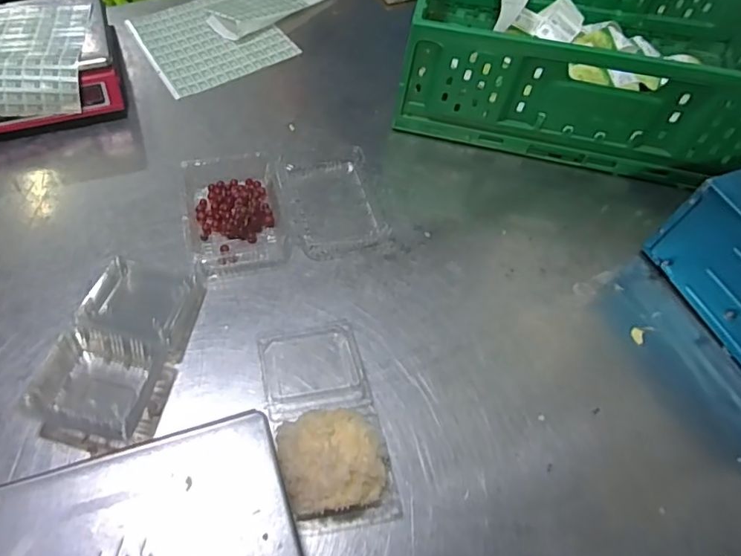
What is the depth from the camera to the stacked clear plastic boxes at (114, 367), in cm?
66.5
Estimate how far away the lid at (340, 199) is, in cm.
83.1
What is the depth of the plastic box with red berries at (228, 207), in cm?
81.6
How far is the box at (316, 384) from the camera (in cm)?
62.4
